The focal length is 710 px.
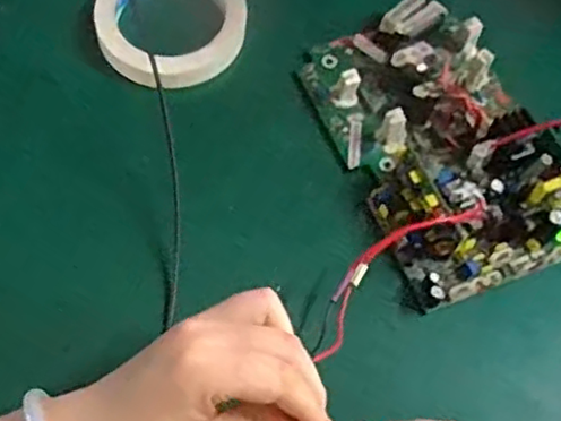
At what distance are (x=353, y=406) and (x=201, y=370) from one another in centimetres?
13.3

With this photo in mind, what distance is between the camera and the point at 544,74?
571 mm

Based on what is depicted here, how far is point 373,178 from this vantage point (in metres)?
0.473

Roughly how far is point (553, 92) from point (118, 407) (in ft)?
1.347

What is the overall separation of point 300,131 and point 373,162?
52 millimetres

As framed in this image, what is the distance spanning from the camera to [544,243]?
0.452 metres

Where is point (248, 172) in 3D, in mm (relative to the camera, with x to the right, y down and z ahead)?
(-22, -23, 466)

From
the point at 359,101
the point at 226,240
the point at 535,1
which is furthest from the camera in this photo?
the point at 535,1

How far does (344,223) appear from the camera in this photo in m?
0.459

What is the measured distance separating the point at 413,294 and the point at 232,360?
164 millimetres

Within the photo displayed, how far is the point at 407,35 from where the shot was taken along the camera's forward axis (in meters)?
0.502

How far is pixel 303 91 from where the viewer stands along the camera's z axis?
1.651ft

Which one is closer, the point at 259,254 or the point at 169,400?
the point at 169,400

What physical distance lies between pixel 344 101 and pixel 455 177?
89 mm

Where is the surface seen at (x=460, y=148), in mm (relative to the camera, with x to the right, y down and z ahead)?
(113, -37, 486)

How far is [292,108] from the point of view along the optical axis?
49.6 cm

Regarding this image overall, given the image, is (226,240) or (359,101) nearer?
(226,240)

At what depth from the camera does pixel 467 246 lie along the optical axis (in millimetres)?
448

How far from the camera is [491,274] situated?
17.47 inches

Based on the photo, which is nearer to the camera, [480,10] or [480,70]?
[480,70]

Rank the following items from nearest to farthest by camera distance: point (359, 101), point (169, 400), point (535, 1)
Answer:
point (169, 400)
point (359, 101)
point (535, 1)

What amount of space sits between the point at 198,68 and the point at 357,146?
11.8cm

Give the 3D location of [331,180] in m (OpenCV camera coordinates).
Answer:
(0.032, -0.018, 0.472)
